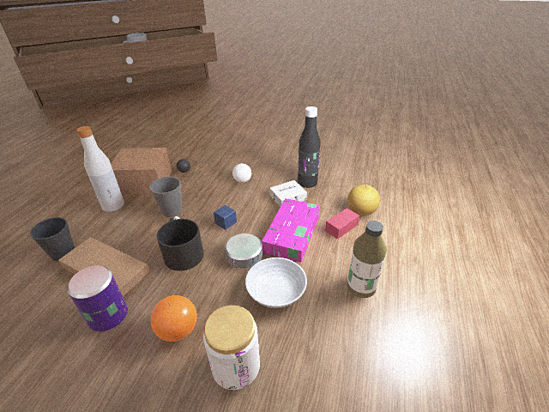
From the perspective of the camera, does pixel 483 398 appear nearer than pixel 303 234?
Yes

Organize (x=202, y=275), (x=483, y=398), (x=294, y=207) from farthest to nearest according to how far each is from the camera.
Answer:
1. (x=294, y=207)
2. (x=202, y=275)
3. (x=483, y=398)

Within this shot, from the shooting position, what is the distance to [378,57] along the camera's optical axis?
82.03 inches

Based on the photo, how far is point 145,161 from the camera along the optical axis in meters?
0.976

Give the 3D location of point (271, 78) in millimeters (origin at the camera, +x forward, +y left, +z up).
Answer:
(1804, 16, 677)

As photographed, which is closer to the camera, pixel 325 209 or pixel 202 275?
pixel 202 275

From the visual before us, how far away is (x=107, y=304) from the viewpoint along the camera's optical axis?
61.0cm

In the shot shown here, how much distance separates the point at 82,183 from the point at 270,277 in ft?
2.279

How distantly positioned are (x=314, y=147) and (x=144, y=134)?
0.724m

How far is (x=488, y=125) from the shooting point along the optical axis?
1318 millimetres

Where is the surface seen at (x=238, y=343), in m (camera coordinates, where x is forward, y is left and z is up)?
(0.488, 0.051, -0.198)

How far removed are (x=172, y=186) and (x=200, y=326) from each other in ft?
1.355

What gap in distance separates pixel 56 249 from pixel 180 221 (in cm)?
28.1

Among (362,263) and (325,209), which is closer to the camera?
(362,263)

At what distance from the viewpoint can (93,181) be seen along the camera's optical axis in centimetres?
87.1

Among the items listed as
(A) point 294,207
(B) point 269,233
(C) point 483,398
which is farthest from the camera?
(A) point 294,207

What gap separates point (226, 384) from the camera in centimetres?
54.4

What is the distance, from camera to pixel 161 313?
1.937 ft

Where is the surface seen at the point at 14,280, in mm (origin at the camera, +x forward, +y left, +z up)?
(746, 572, -163)

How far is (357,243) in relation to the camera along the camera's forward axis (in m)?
0.642

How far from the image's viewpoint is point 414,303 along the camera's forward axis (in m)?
0.684

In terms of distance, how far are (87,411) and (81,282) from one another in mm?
204

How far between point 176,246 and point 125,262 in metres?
0.133
